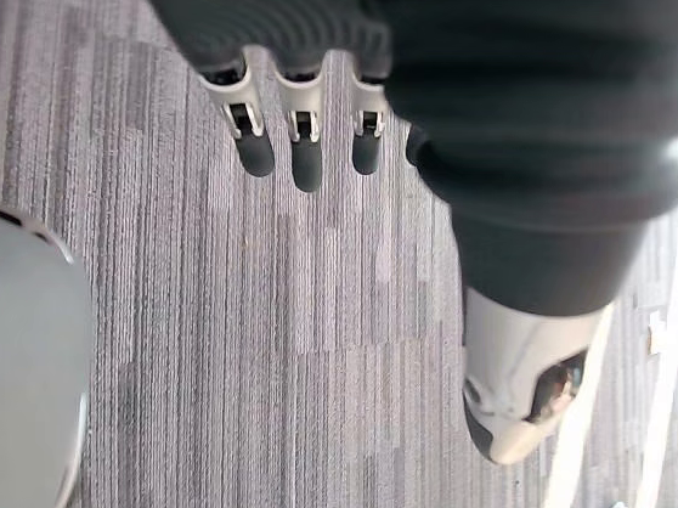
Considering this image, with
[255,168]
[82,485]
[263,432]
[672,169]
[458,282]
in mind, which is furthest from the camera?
[458,282]

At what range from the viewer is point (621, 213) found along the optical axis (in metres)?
0.053

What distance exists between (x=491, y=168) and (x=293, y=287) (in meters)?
0.598

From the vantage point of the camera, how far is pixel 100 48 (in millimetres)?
492

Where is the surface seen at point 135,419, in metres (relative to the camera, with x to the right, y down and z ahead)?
(-0.280, 0.228, 0.517)

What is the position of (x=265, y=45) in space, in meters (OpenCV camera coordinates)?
(-0.017, -0.047, 0.084)

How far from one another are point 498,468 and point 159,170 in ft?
3.386

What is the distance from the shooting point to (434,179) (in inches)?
2.45

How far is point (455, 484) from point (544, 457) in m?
0.401

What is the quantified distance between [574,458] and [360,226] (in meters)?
1.104

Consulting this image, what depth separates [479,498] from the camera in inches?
35.16

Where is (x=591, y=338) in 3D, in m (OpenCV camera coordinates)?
(0.052, 0.017, 0.074)

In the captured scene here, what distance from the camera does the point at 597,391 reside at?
1230mm

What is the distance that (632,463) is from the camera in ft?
4.598

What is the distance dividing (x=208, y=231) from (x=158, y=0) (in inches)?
20.77

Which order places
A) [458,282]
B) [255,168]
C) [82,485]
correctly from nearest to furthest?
[255,168], [82,485], [458,282]

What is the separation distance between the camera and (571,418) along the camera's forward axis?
1.136m

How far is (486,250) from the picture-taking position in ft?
0.211

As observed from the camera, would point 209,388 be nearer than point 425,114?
No

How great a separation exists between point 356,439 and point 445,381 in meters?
0.254

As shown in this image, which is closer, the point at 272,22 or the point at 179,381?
the point at 272,22

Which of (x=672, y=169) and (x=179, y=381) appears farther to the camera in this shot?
(x=179, y=381)

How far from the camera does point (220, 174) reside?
57.5cm
